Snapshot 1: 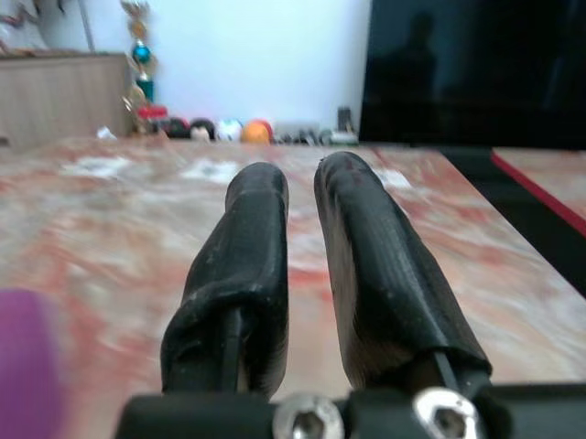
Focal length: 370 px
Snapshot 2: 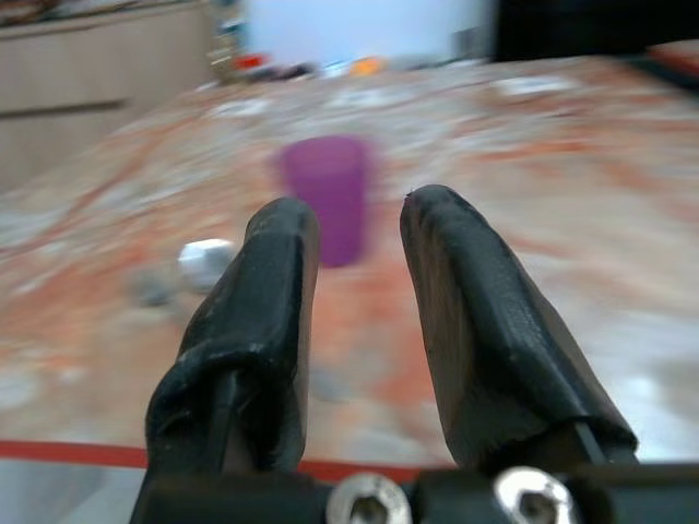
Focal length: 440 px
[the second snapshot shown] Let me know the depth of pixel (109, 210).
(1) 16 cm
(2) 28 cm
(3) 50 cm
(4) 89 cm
3
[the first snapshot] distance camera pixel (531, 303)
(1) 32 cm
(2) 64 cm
1
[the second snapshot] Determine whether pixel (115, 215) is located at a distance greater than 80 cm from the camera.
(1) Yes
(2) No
2
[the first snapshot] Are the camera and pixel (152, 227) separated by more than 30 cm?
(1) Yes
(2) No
1
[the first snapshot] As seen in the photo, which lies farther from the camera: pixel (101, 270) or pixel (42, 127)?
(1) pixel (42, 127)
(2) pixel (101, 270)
1
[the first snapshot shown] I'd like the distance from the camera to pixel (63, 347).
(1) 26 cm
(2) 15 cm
1
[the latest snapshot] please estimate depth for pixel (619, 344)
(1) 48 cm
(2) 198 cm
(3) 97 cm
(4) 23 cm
4
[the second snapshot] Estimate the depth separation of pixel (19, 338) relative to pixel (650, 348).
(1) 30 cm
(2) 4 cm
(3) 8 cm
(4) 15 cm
3
